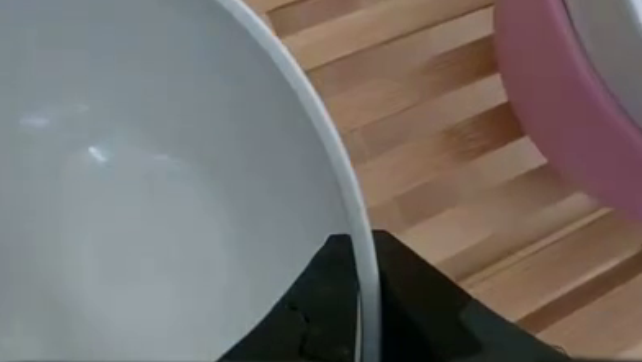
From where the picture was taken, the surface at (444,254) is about 183 mm away.
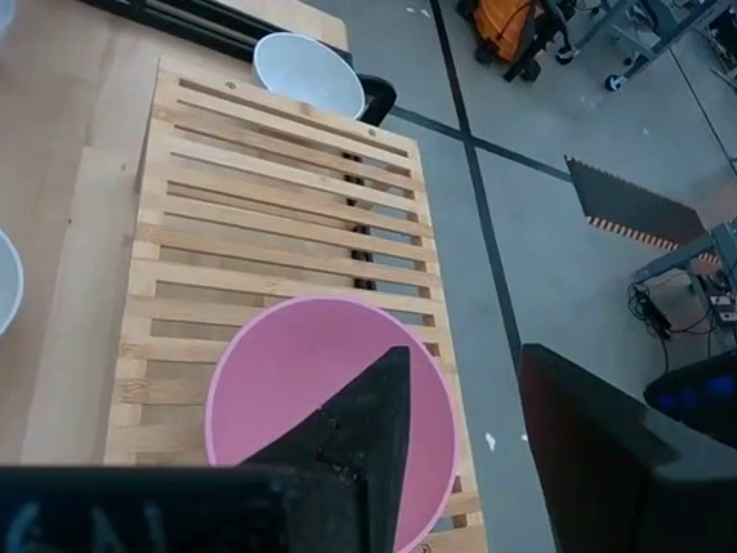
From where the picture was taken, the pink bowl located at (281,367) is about 302 mm away.
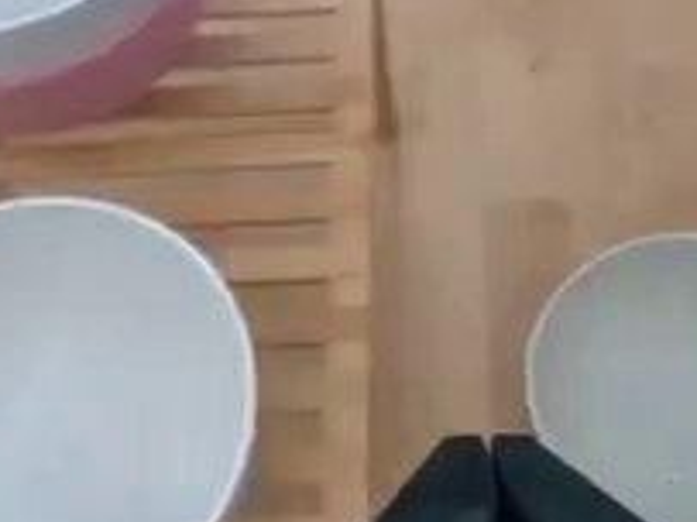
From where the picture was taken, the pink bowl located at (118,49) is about 405 mm away.
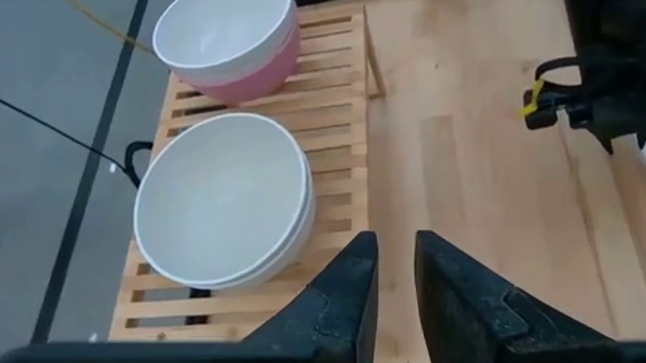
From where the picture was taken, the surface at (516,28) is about 653 mm away.
